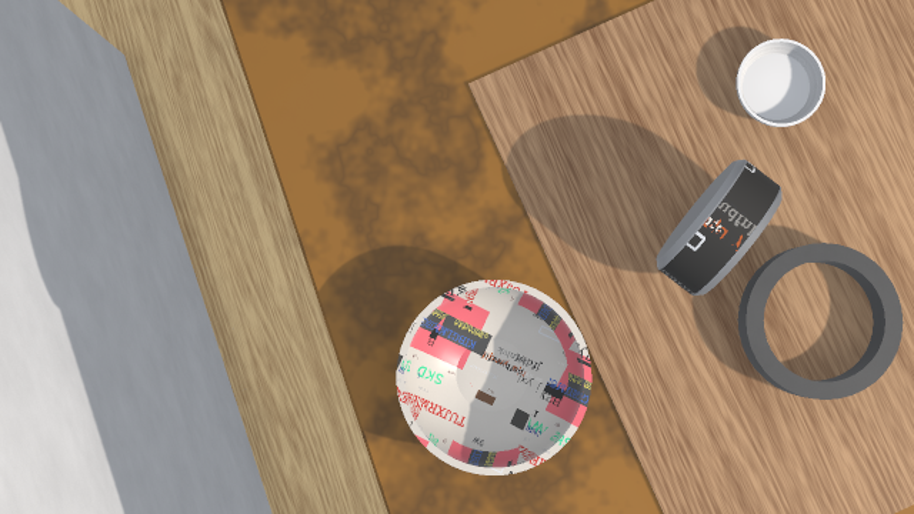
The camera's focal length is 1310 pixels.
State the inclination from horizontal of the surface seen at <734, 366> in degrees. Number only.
0
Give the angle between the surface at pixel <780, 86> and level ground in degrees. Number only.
0
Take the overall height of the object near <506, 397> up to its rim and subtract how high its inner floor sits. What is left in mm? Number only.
41
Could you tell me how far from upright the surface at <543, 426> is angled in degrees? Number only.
43
